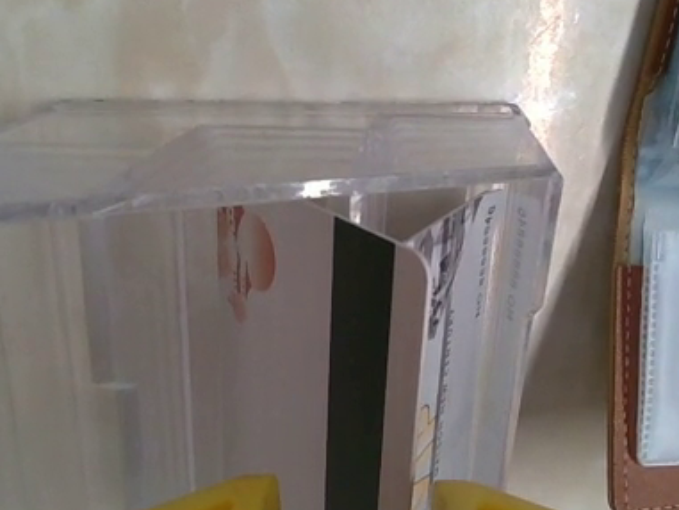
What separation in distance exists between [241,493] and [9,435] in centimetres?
8.5

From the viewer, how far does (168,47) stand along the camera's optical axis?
12.8cm

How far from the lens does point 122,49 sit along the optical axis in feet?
0.414

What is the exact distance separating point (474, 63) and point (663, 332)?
0.240 feet

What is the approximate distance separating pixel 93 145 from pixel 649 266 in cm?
11.8

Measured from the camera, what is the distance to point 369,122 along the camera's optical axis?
0.464 ft

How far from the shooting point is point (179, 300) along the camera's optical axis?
14.4cm

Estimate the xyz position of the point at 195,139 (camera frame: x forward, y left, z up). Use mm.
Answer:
(123, 25, 20)

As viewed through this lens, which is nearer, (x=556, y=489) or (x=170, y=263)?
(x=170, y=263)

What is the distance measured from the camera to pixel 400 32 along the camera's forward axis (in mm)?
137

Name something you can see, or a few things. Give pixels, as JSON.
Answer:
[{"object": "clear tray", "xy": [152, 164]}, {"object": "pale credit card", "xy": [360, 414]}]

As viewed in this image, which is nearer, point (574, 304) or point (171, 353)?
point (171, 353)

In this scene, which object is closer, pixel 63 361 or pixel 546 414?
pixel 63 361

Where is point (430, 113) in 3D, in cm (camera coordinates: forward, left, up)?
(14.4, -1.9, 2.9)

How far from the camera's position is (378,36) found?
13.6 cm

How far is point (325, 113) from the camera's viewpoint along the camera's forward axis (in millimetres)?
139

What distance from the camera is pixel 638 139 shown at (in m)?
0.154

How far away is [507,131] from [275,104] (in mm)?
48
